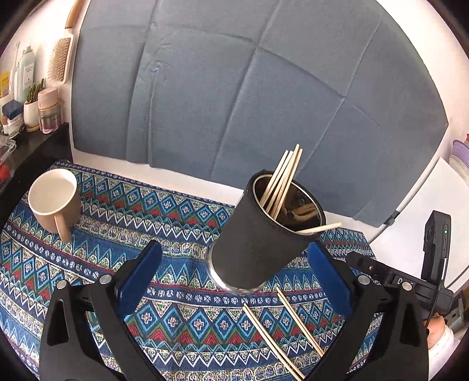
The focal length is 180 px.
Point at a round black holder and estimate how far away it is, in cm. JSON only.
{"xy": [254, 245], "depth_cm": 18.9}
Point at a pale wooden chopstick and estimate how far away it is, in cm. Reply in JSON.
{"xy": [282, 298], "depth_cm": 26.9}
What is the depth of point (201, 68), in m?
0.257
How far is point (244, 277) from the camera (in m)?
0.229
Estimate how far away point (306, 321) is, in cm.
24.6
